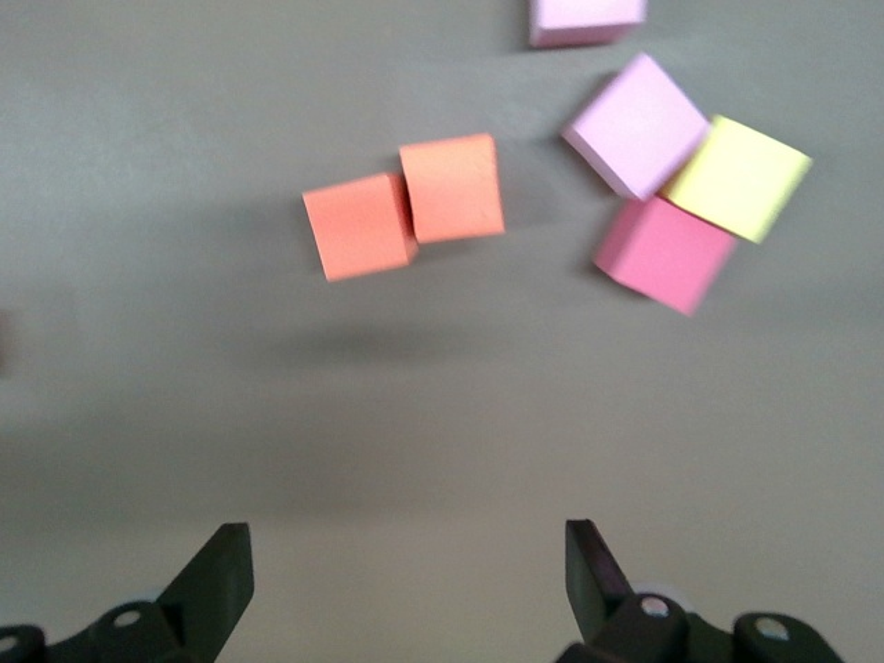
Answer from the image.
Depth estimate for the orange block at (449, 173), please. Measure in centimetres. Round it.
Somewhere near 35 centimetres.
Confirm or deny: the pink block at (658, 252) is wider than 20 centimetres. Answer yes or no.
no
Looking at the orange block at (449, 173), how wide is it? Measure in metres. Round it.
Best guess: 0.06 metres.
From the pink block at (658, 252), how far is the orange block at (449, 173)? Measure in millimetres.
Approximately 147 millimetres.
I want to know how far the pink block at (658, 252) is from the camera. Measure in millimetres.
Depth: 353 millimetres.
